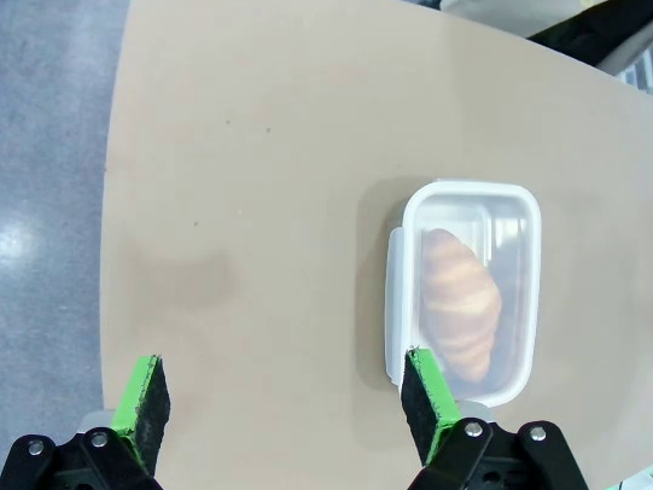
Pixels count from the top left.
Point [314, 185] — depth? 14.1 in
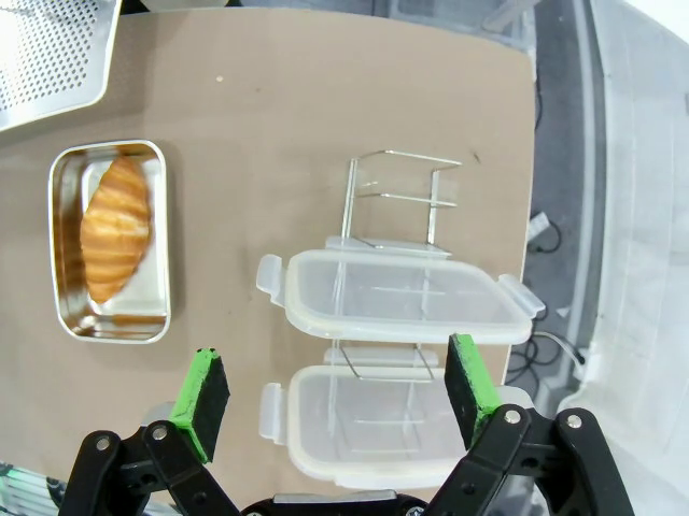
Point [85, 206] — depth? 13.6 in
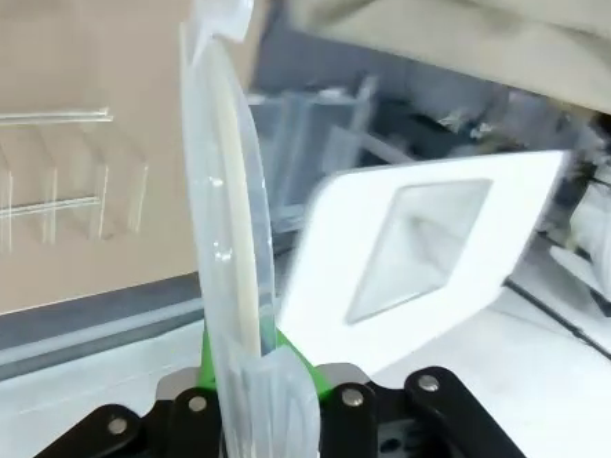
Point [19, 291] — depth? 17.7 in
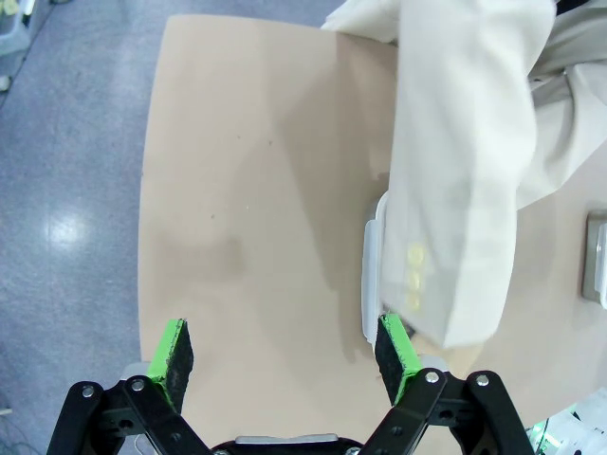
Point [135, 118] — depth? 42.3 in
